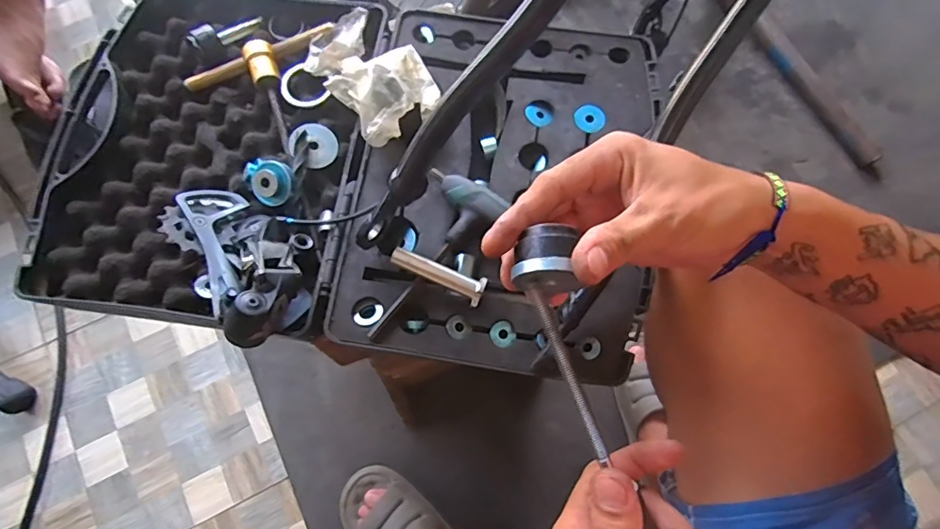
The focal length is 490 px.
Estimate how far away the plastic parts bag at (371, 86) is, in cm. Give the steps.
Opposite edges: (338, 19), (425, 120)
True size ≈ 12.0 cm
Size in the image = √((425 - 338)² + (120 - 19)²) = 133 px
Depth = focal length · true size / size in the image = 490 · 12.0 / 133 = 44.2 cm
